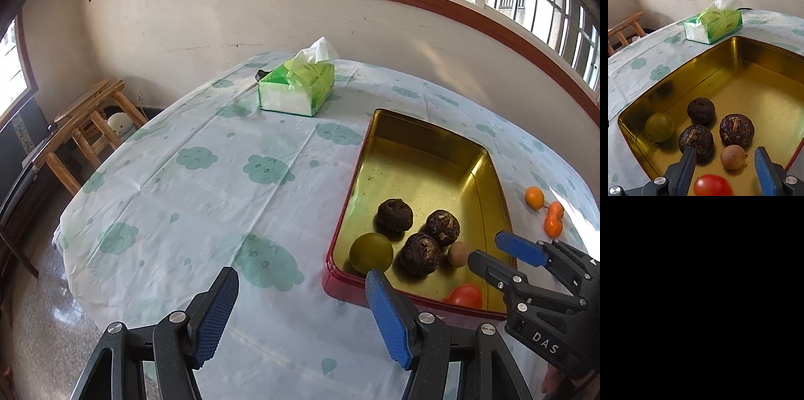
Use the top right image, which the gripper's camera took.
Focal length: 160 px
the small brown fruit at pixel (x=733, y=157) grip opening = 1 inch
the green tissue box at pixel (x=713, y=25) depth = 12 inches
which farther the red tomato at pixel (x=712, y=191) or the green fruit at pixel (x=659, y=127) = The green fruit
